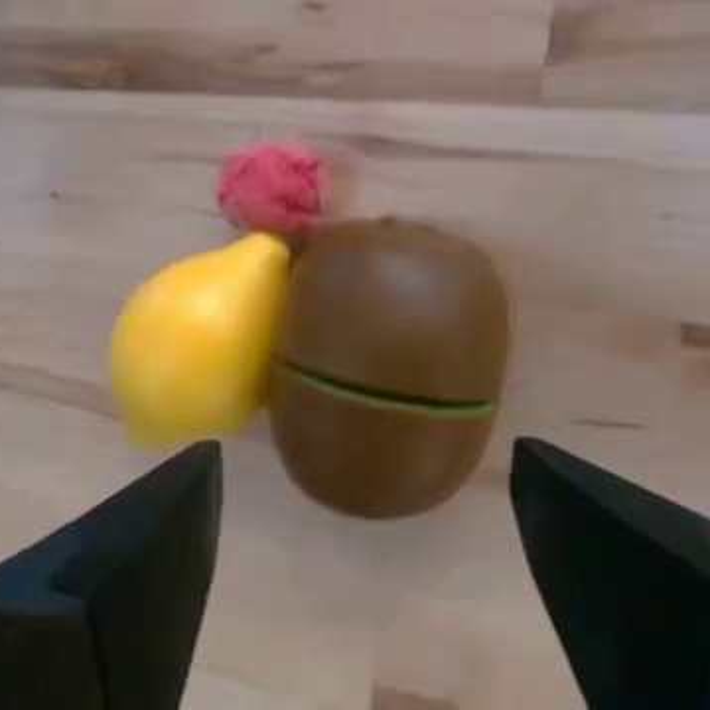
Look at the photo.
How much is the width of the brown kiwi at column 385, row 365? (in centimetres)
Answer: Approximately 4.7 cm
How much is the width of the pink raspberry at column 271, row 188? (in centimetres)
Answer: Approximately 2.6 cm
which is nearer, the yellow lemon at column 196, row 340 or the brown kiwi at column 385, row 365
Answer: The brown kiwi
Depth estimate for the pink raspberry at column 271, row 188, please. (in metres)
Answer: Approximately 0.150 m
